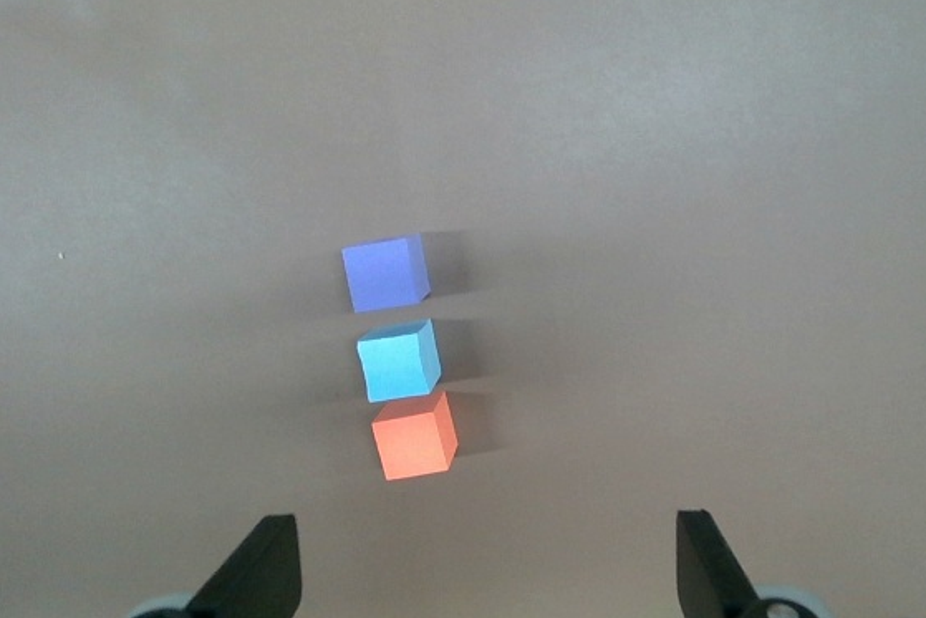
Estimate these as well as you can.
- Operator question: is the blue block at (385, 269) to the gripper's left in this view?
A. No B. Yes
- B.
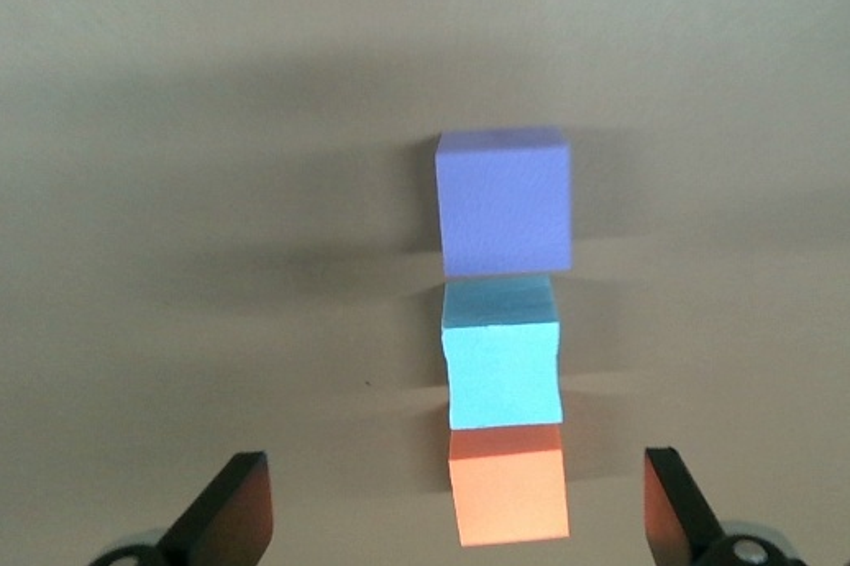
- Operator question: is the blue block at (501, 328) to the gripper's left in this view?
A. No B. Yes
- A.
